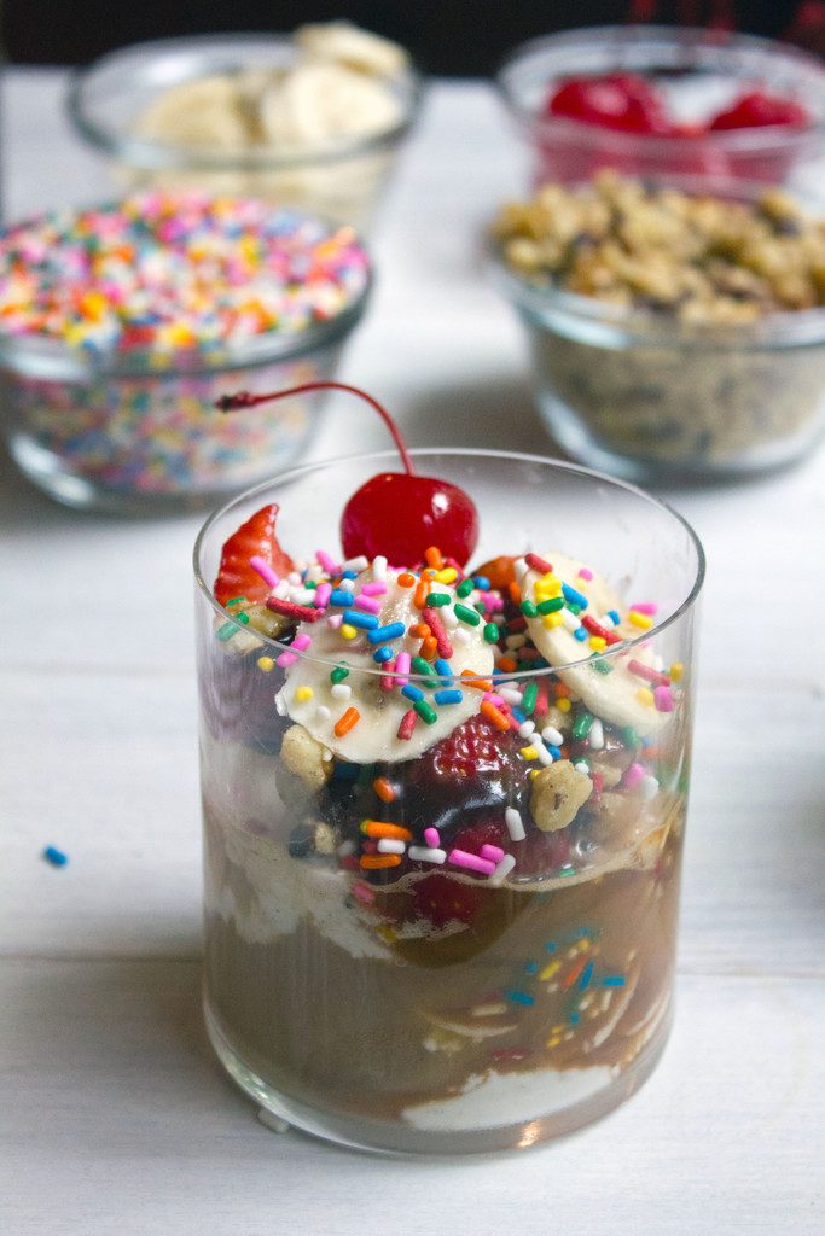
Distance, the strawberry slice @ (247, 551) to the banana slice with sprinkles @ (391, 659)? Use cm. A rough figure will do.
Approx. 4 cm.
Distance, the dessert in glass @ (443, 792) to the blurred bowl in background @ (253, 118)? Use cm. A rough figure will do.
Approx. 38 cm.
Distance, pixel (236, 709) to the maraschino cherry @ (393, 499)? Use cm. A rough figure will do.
Approx. 5 cm.
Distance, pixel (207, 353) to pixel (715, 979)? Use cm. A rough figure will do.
Approx. 20 cm.
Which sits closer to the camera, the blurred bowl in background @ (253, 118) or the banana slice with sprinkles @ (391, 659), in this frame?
The banana slice with sprinkles.
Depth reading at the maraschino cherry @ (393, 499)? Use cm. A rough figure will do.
Approx. 38 cm.
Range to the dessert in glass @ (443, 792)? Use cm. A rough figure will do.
Approx. 33 cm.
